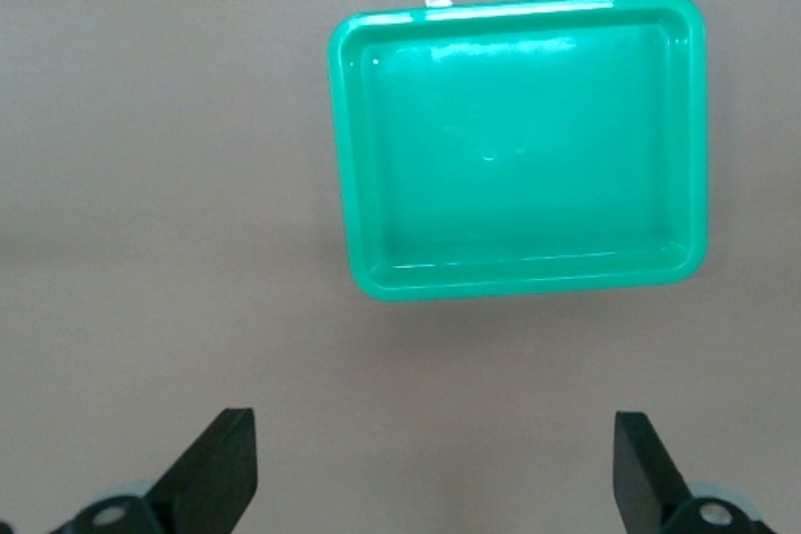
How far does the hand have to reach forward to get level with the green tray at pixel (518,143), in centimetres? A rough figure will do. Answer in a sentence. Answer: Along the gripper's pointing direction, the green tray at pixel (518,143) lies ahead of the fingertips by 42 cm.
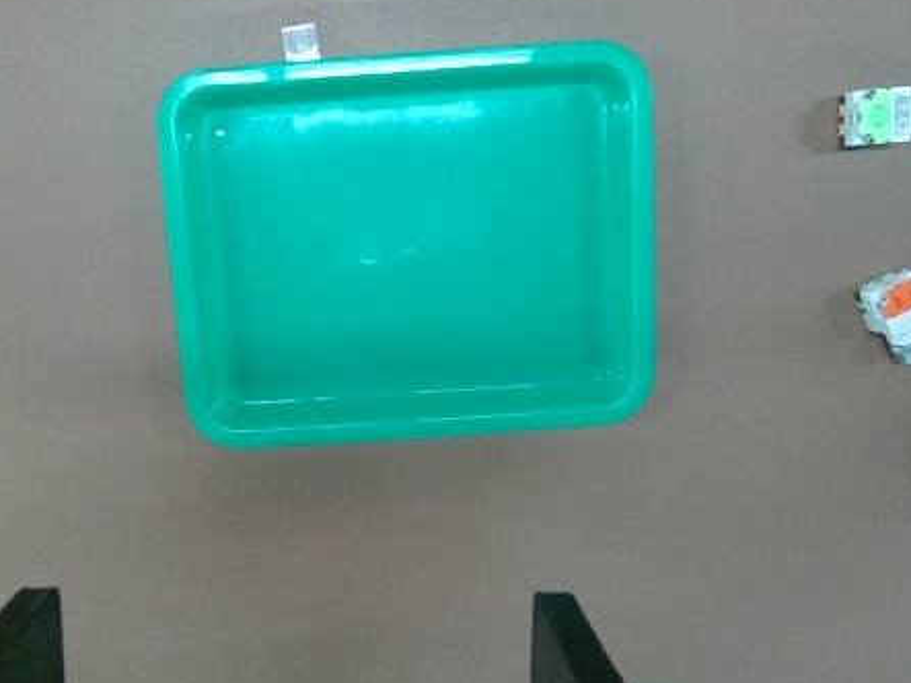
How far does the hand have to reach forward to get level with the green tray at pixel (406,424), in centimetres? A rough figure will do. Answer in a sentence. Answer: Along the gripper's pointing direction, the green tray at pixel (406,424) lies ahead of the fingertips by 40 cm.
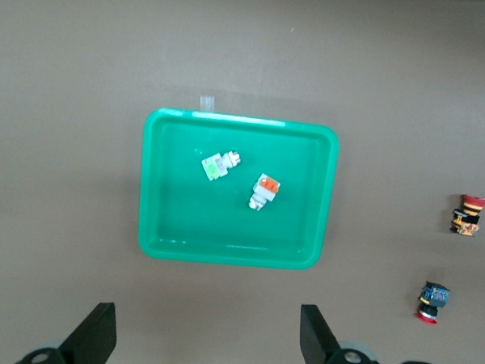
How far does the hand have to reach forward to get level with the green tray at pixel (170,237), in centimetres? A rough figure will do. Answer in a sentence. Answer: Along the gripper's pointing direction, the green tray at pixel (170,237) lies ahead of the fingertips by 41 cm.
